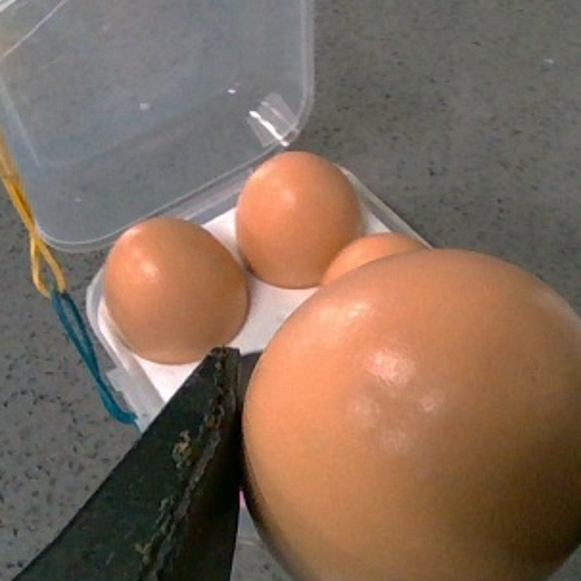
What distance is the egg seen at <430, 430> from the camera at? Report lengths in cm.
Estimated at 7.4cm.
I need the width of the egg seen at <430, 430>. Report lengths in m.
It's about 0.042m across.
